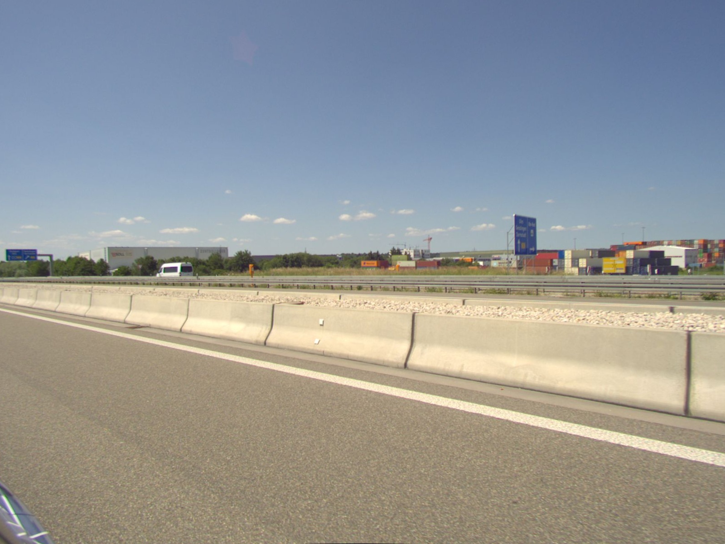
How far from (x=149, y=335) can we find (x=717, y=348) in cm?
1100

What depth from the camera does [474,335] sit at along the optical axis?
6.34 metres

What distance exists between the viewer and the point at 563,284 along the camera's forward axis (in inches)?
906

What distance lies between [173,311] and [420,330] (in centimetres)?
785

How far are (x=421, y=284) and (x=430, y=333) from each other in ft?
72.6

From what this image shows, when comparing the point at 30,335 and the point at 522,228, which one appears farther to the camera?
the point at 522,228

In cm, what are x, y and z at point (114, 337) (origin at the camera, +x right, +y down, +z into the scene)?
(-591, 151, 1074)

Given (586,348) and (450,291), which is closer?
(586,348)

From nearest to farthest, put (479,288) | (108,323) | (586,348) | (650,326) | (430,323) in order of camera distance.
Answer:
(650,326)
(586,348)
(430,323)
(108,323)
(479,288)

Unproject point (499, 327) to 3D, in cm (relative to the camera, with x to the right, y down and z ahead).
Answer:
(184, 72, 610)

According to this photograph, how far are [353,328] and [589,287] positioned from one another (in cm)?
1840

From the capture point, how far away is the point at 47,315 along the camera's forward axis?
17.0 m

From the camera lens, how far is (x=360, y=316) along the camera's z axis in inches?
304

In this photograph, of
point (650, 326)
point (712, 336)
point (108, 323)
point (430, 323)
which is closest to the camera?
point (712, 336)

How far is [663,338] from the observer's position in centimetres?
487

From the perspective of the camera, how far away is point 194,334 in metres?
11.0

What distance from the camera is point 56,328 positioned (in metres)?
12.8

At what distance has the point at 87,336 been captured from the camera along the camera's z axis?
11037 mm

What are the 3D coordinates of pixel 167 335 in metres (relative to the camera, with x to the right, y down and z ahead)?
(-4.82, 1.53, 11.16)

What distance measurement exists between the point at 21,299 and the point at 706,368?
27301 mm

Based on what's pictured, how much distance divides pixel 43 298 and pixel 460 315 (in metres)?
20.2

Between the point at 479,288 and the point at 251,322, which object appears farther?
the point at 479,288

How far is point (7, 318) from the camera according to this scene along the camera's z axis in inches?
630
